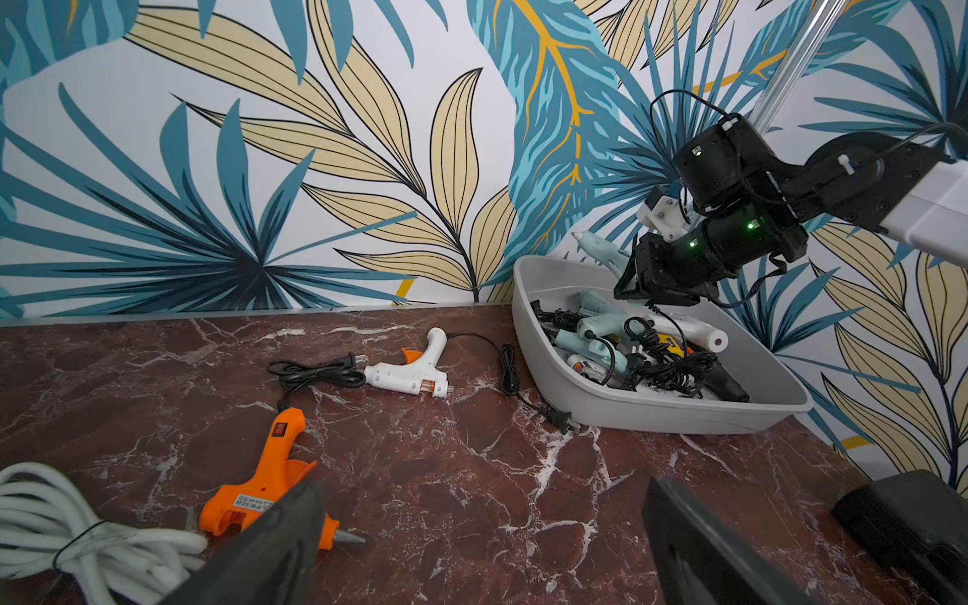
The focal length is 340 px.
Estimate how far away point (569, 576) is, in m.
0.320
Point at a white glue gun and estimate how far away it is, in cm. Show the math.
Pixel: (415, 379)
Edges: (364, 371), (437, 362)
Span in pixels = sqrt((437 - 364)^2 + (371 - 362)^2) = 74 px
Actual span ≈ 9.2 cm
Distance = focal length * actual span / span in pixels = 340 * 9.2 / 74 = 42.3 cm
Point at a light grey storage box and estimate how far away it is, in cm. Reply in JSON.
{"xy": [552, 280], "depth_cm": 67.9}
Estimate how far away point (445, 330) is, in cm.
55.0
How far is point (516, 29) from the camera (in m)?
0.444
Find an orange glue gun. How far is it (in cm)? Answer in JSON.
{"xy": [240, 502], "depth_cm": 27.4}
